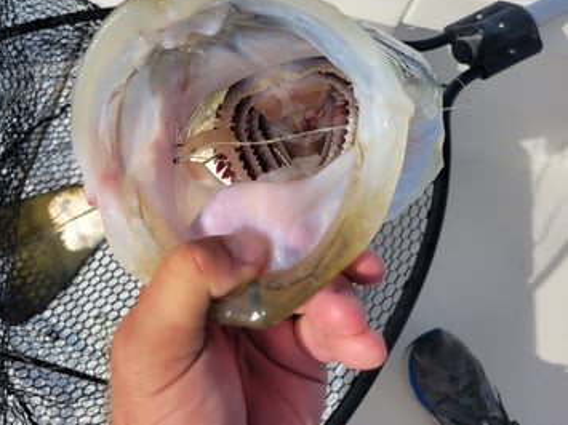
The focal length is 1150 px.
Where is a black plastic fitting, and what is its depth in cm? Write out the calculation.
Location: (495, 37)
Endpoints: (452, 45), (538, 29)
Apparent size = √((538 - 452)² + (45 - 29)²) = 87 px
Physical size ≈ 9.2 cm
Depth = focal length × physical size / apparent size = 1150 × 9.2 / 87 = 121.6 cm
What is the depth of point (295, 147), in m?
1.039
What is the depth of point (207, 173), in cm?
99.8
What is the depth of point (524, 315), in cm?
132.4
